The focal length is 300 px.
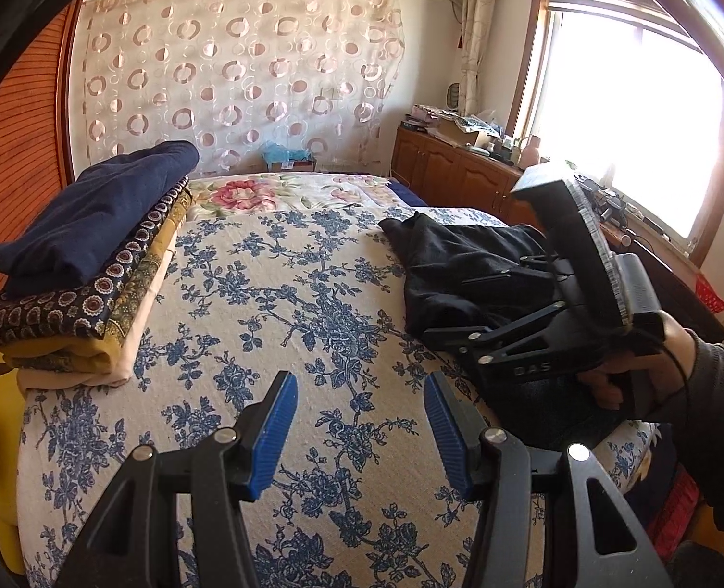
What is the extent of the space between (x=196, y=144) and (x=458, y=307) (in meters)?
2.022

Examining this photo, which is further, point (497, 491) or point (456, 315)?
point (456, 315)

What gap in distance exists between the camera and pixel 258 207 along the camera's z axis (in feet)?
3.271

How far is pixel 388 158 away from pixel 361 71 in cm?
76.0

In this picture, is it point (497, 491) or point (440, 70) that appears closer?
point (497, 491)

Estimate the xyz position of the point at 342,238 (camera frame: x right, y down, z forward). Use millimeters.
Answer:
(-24, -67, 354)

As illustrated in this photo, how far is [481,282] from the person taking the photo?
0.249 m

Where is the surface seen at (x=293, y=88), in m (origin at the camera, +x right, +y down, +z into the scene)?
(-0.453, -1.379, 1.594)

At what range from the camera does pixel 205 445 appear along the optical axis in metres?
0.068

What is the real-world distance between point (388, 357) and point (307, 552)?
0.150 meters

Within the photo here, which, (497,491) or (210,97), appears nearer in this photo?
(497,491)

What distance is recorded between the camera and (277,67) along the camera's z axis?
4.749 ft

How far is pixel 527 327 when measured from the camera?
161 millimetres

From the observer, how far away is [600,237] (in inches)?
4.36

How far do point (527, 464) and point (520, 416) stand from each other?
142 mm

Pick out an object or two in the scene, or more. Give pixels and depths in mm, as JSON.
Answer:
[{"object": "bed", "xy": [316, 281], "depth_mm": 278}]

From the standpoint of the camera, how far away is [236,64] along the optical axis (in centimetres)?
131.8

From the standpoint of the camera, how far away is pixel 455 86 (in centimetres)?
185.8
